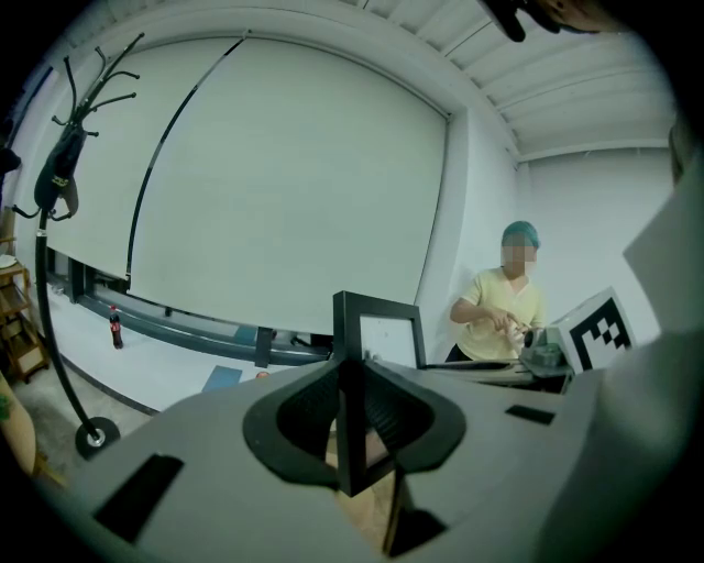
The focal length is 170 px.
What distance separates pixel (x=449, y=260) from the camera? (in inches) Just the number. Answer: 36
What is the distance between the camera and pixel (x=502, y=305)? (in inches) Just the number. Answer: 26
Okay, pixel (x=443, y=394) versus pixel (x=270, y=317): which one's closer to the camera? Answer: pixel (x=443, y=394)
